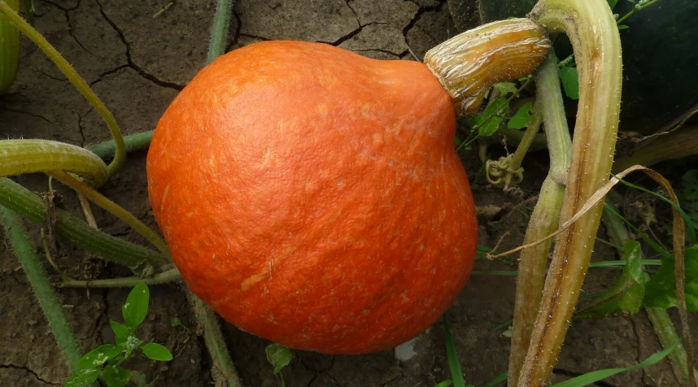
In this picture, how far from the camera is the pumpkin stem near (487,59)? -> 0.377 m
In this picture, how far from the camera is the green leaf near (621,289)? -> 0.385 m
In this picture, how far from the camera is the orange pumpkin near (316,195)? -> 0.344 m
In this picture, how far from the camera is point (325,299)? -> 0.354 m
